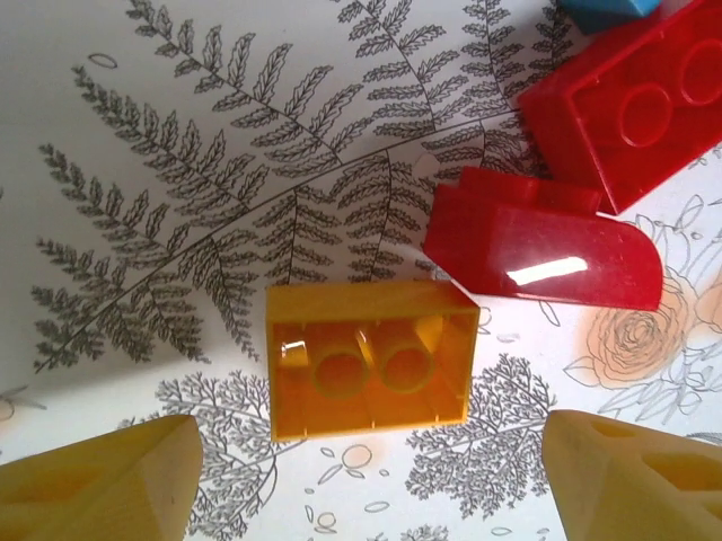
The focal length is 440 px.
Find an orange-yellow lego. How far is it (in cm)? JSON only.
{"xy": [375, 355], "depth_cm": 10.3}
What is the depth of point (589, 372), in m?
0.143
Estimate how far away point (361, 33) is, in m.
0.098
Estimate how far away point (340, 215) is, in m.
0.111
